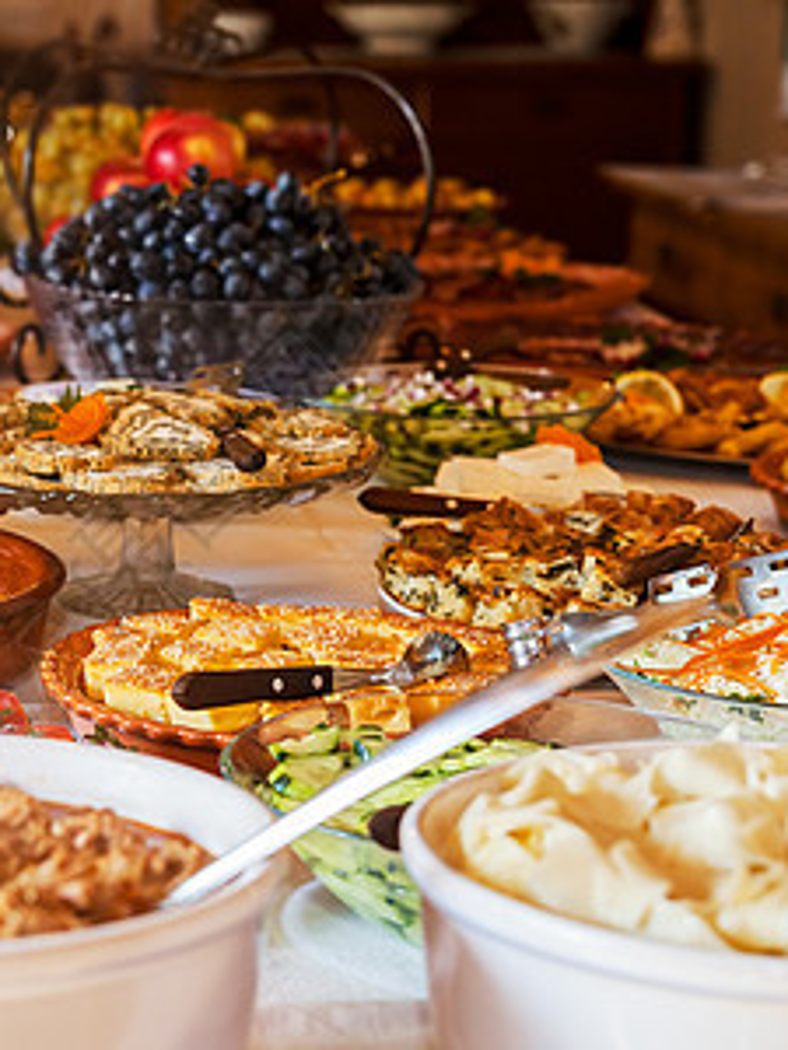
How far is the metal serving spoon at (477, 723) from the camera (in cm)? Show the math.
Edges: (170, 894), (710, 595)
Real size across the view: about 24.1 cm
Size in pixels = sqrt((710 - 170)^2 + (894 - 595)^2) = 617 px
Focal length: about 2120 px
Distance from the camera = focal length * real size / size in pixels = 2120 * 24.1 / 617 = 82.8 cm
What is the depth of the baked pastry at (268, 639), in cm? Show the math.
Edges: (90, 641), (504, 668)
Real size across the view: about 24.4 cm
Size in pixels = sqrt((504 - 90)^2 + (668 - 641)^2) = 415 px
Distance from the camera = focal length * real size / size in pixels = 2120 * 24.4 / 415 = 124.6 cm
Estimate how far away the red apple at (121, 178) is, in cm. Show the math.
Edges: (88, 196), (148, 176)
Real size across the view: about 9.2 cm
Size in pixels = sqrt((148 - 88)^2 + (196 - 176)^2) = 63 px
Distance from the camera = focal length * real size / size in pixels = 2120 * 9.2 / 63 = 309.6 cm
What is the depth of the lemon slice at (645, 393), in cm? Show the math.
Edges: (614, 380), (685, 403)
Real size across the view: about 7.7 cm
Size in pixels = sqrt((685 - 614)^2 + (403 - 380)^2) = 75 px
Distance from the camera = focal length * real size / size in pixels = 2120 * 7.7 / 75 = 217.7 cm
